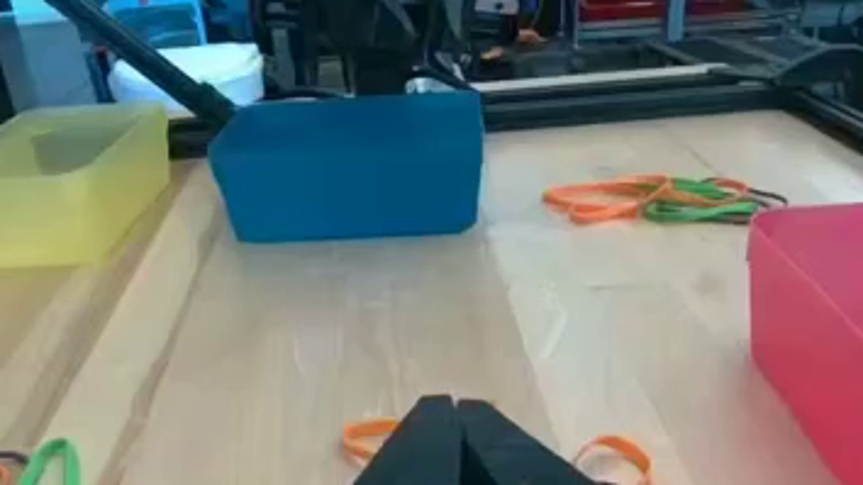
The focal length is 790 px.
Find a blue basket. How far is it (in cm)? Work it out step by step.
Location: (347, 166)
Edges: (216, 175), (481, 161)
Size in the image = √((481 − 216)² + (175 − 161)²) = 265 px
Real size ≈ 17.3 cm
Depth = focal length × real size ÷ size in the image = 790 × 17.3 ÷ 265 = 51.6 cm
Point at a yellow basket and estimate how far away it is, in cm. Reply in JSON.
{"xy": [45, 191], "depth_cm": 51.3}
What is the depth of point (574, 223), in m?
0.534
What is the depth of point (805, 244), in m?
0.374
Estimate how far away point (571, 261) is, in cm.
48.3
